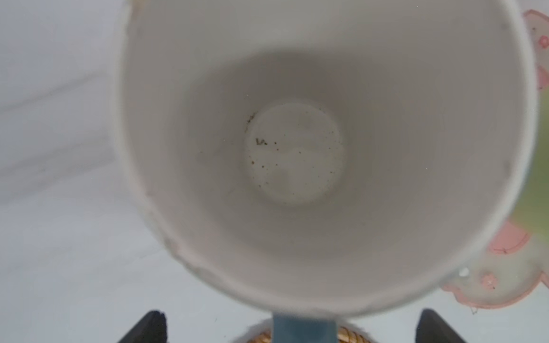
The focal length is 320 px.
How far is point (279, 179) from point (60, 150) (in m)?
0.113

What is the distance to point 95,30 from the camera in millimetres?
174

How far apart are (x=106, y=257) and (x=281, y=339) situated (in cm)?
12.6

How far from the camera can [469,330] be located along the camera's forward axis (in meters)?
0.162

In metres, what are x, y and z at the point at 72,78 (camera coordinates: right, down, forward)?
(-0.106, -0.047, 0.172)

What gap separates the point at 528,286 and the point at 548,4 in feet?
0.494

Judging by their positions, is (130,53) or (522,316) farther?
(522,316)

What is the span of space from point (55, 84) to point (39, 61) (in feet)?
0.048

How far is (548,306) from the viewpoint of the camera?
0.534 feet

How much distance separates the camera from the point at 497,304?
0.530ft

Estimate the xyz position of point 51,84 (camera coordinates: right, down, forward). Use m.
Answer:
(-0.117, -0.043, 0.172)

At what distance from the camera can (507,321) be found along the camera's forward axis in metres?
0.162

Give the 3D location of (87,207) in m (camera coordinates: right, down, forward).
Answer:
(-0.093, 0.016, 0.168)

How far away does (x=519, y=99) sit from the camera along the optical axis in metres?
0.059

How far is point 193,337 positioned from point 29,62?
0.158 meters

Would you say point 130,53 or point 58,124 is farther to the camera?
point 58,124

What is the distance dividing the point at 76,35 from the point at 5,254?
109 millimetres

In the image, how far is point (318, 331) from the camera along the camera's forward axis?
72mm

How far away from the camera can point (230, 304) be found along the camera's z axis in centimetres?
16.4

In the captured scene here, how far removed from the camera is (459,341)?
0.260 ft

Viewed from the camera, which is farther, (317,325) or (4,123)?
(4,123)
